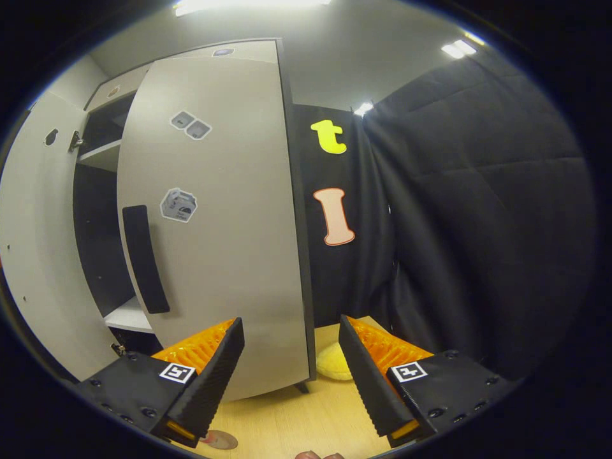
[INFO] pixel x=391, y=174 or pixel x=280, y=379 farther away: pixel x=391, y=174
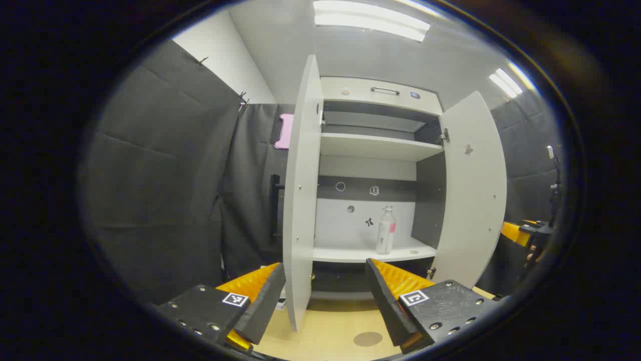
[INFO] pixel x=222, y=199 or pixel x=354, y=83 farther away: pixel x=222, y=199
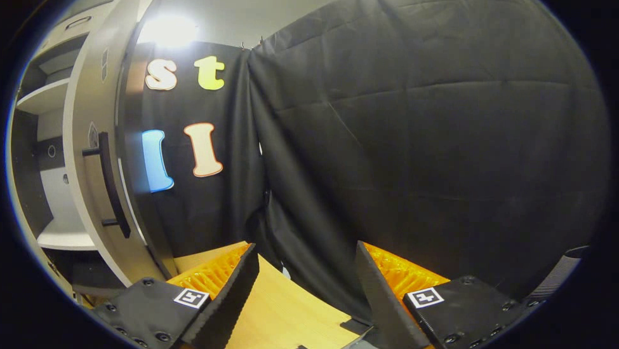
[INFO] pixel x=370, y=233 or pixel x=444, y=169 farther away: pixel x=370, y=233
